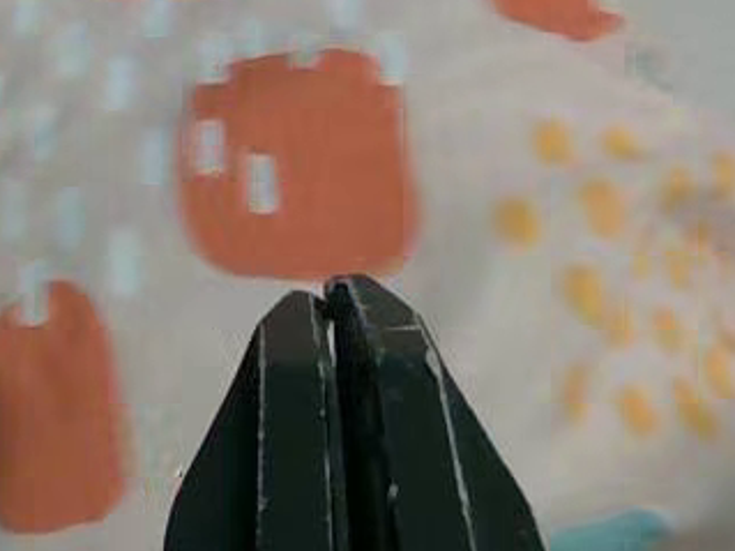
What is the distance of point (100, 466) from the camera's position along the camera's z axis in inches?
8.56

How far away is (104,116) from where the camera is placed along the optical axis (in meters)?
0.246

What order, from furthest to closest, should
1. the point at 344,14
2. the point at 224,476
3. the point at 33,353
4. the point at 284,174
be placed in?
the point at 344,14
the point at 284,174
the point at 33,353
the point at 224,476

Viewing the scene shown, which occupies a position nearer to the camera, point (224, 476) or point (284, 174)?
point (224, 476)

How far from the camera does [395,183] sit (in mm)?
251

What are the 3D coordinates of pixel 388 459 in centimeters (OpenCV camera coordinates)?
(0.2, 1.5, 7.7)

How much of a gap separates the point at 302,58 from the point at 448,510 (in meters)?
0.203

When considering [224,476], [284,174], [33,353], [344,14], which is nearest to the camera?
[224,476]

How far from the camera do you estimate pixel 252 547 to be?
2.86 inches

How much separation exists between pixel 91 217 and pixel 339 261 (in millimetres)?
64

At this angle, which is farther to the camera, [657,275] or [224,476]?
[657,275]

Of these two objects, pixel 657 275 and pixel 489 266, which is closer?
pixel 489 266

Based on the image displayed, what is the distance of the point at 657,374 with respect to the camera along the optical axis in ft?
0.881

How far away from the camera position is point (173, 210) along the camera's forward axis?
0.238 m

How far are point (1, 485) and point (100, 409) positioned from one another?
0.028 m

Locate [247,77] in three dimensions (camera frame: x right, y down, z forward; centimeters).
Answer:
(-3.2, -5.4, 25.5)

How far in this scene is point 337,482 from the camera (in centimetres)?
7.8

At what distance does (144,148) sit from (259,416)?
173 mm

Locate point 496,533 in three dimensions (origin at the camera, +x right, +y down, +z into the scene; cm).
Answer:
(1.0, 2.0, 7.5)

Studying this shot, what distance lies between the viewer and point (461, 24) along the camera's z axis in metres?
0.279

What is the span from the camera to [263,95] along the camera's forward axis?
0.254 meters

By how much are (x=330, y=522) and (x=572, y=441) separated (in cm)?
17.7

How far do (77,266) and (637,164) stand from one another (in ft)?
0.525
